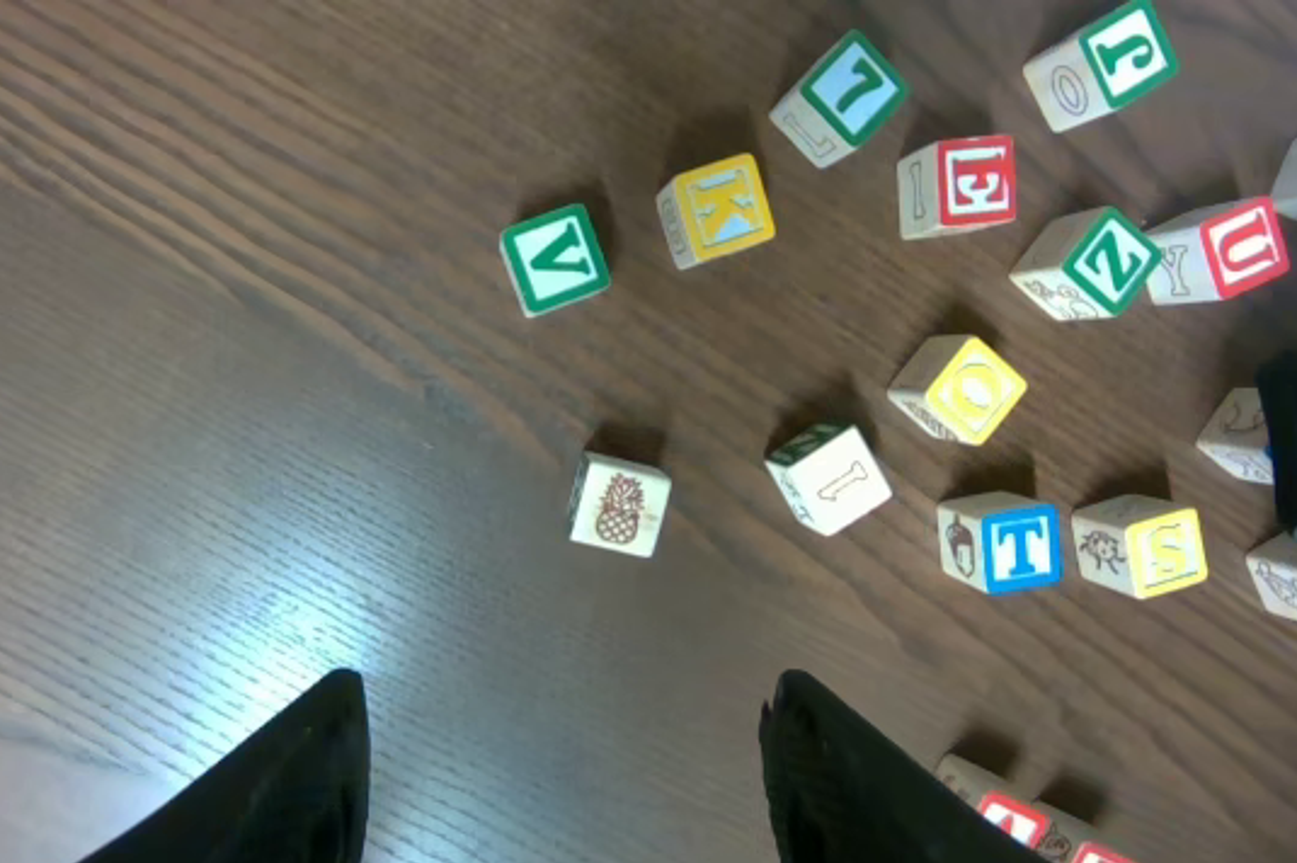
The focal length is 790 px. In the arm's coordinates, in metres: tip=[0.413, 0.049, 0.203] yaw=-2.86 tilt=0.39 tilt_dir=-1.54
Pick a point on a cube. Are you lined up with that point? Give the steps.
Cube: pixel (956, 389)
Going straight down, the gripper lands at: (499, 483)
Offset right in the image ≈ 0.164 m
Offset up in the image ≈ 0.039 m
Image right, in the arm's axes = (cos(yaw), sin(yaw)) = (cos(-2.86), sin(-2.86)) = (-0.961, -0.278)
Image up, in the arm's axes = (-sin(yaw), cos(yaw)) = (0.278, -0.961)
Move = offset right × image right + offset up × image up = 0.164 × (-0.961, -0.278) + 0.039 × (0.278, -0.961) = (-0.147, -0.083) m
Goal = tip + move = (0.413, 0.049) + (-0.147, -0.083) = (0.266, -0.034) m
Distance to move = √((-0.147)² + (-0.083)²) = 0.169 m
Lined up (within 0.02 m)? 0.169 ≥ 0.02, so no
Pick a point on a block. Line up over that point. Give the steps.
Block: pixel (842, 100)
Going straight down, the gripper lands at: (499, 483)
Offset right in the image ≈ 0.116 m
Offset up in the image ≈ 0.138 m
Image right, in the arm's axes = (cos(yaw), sin(yaw)) = (cos(-2.86), sin(-2.86)) = (-0.961, -0.278)
Image up, in the arm's axes = (-sin(yaw), cos(yaw)) = (0.278, -0.961)
Move = offset right × image right + offset up × image up = 0.116 × (-0.961, -0.278) + 0.138 × (0.278, -0.961) = (-0.073, -0.165) m
Goal = tip + move = (0.413, 0.049) + (-0.073, -0.165) = (0.340, -0.116) m
Distance to move = √((-0.073)² + (-0.165)²) = 0.180 m
Lined up before the move (within 0.02 m)? 0.180 ≥ 0.02, so no
